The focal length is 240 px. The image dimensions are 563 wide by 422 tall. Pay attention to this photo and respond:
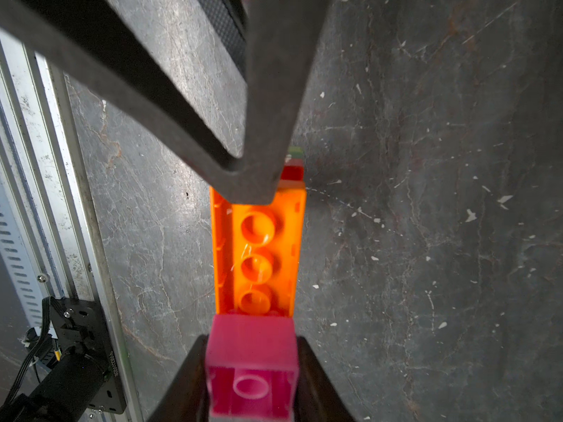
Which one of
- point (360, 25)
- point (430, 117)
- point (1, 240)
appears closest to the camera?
point (360, 25)

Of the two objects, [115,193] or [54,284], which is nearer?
[115,193]

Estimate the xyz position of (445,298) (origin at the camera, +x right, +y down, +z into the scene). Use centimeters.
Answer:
(15.5, 7.8, 24.6)

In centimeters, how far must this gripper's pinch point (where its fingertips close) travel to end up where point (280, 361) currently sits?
2.1

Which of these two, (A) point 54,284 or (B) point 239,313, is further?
(A) point 54,284

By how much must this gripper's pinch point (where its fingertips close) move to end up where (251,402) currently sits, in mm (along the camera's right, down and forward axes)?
(0, 12, -12)

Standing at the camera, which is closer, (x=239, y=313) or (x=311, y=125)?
(x=239, y=313)

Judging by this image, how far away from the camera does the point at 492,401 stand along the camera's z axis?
29.4cm

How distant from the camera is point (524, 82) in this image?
18.1cm

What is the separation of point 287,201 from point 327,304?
206 millimetres

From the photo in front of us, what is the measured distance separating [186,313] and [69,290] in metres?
0.154

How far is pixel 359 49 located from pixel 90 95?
0.722ft

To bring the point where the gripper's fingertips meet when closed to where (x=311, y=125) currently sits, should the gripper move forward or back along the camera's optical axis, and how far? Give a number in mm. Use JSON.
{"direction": "forward", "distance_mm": 98}

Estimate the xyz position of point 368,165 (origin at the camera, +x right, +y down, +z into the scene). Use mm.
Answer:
(69, -35, 203)

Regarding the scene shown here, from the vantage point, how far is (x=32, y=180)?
217 mm

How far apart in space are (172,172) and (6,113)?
0.165m

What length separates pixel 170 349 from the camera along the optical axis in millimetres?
295

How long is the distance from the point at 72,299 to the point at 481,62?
1.478 ft

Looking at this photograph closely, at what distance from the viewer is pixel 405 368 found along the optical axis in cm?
28.3

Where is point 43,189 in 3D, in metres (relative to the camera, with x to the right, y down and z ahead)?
(-0.250, -0.022, 0.221)

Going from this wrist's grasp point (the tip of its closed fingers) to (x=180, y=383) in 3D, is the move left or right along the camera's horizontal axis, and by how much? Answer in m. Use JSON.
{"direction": "left", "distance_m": 0.018}

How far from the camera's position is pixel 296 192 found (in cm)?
7.7

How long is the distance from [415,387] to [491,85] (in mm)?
294

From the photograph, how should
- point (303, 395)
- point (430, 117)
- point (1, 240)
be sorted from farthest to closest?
point (1, 240) → point (430, 117) → point (303, 395)

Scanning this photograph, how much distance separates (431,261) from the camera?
233 millimetres

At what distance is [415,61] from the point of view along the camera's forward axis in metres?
0.177

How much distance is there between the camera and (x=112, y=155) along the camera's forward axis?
8.11 inches
